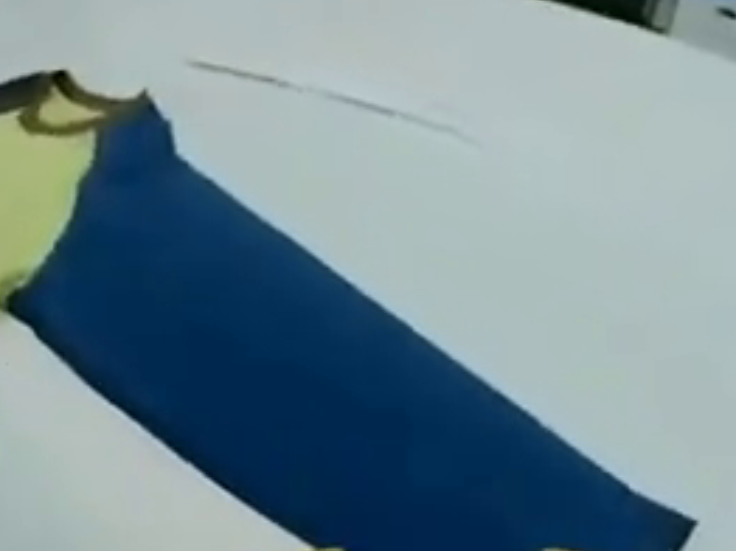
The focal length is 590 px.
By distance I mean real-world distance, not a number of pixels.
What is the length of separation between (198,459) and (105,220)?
0.564ft

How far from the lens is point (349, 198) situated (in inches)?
13.81

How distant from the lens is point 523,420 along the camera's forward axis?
0.22m

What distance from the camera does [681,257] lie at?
0.33 m

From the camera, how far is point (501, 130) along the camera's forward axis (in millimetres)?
444

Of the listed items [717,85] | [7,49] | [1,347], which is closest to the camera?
[1,347]

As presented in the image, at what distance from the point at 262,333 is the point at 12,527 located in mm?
134

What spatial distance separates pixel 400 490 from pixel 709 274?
0.24 metres

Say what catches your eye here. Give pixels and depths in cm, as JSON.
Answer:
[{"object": "blue sleeve", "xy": [262, 366], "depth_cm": 24.0}]

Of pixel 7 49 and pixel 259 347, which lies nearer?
pixel 259 347

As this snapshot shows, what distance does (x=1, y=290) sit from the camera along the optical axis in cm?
26.0

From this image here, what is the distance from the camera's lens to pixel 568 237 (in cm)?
33.2

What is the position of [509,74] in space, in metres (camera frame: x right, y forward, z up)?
(0.136, 0.555, 0.201)

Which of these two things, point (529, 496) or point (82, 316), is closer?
point (529, 496)

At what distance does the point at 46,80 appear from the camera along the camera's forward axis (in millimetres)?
462

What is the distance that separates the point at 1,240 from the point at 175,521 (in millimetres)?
206

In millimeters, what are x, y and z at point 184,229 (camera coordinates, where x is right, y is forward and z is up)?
(-101, 315, 26)

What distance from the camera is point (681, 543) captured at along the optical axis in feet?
0.58
